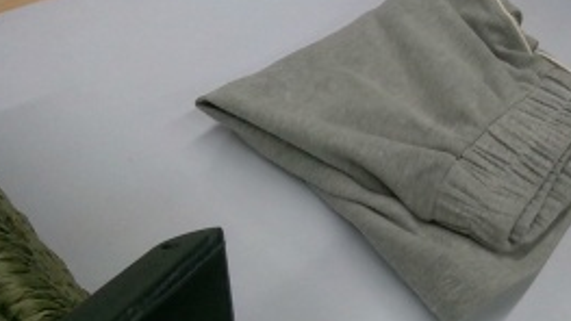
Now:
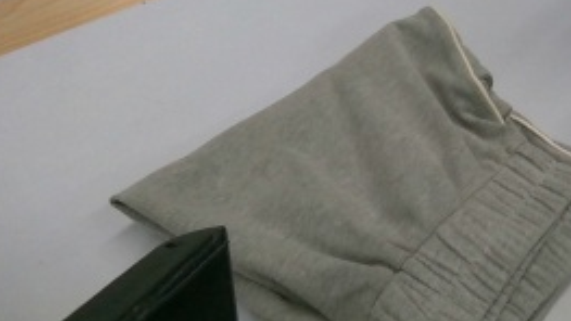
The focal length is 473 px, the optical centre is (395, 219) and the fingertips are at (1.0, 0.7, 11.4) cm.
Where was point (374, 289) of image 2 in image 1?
[442, 168]
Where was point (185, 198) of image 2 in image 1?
[262, 103]
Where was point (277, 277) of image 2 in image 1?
[357, 157]
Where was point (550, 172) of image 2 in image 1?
out of view
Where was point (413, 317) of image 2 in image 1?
[478, 189]
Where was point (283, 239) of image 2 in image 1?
[356, 132]
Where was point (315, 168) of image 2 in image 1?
[373, 84]
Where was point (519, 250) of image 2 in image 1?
[560, 144]
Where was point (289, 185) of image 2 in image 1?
[352, 96]
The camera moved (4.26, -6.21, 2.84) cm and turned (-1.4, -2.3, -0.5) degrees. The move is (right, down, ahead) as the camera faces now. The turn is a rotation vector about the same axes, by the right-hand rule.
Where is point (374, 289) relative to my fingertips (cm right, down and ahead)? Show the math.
Same point in image 1: (442, 168)
Lens distortion: small
Without the rotation = (442, 168) rotated by (1.4, 2.3, 0.5) degrees = (462, 156)
Disparity in y = 156 - 289 = -133 px
Pixels from centre = 156 - 219 = -63 px
Depth = (focal length * move down - pixels from centre * move ahead) / disparity = (473 * (-6.21) - (-63) * 2.84) / (-133) = (-2937.33 - (-178.92)) / (-133) = -2758.41 / (-133) = 20.7 cm
Right of the camera = (x - centre x) * depth / focal length = (374 - 395) * 20.7 / 473 = -0.9 cm
Down from the camera = (y - centre y) * depth / focal length = (289 - 219) * 20.7 / 473 = 3.1 cm
Offset = (right, down, depth) - fingertips = (-0.9, 3.1, 20.7) - (1.0, 0.7, 11.4) = (-1.9, 2.4, 9.3) cm
Between the fingers? no
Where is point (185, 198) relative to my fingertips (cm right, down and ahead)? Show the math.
Same point in image 1: (262, 103)
Lens distortion: small
Without the rotation = (262, 103) rotated by (1.4, 2.3, 0.5) degrees = (283, 91)
Disparity in y = 91 - 198 = -107 px
Pixels from centre = 91 - 219 = -128 px
Depth = (focal length * move down - pixels from centre * move ahead) / disparity = (473 * (-6.21) - (-128) * 2.84) / (-107) = (-2937.33 - (-363.52)) / (-107) = -2573.81 / (-107) = 24.1 cm
Right of the camera = (x - centre x) * depth / focal length = (185 - 395) * 24.1 / 473 = -10.7 cm
Down from the camera = (y - centre y) * depth / focal length = (198 - 219) * 24.1 / 473 = -1.1 cm
Offset = (right, down, depth) - fingertips = (-10.7, -1.1, 24.1) - (1.0, 0.7, 11.4) = (-11.7, -1.8, 12.7) cm
Between the fingers? no
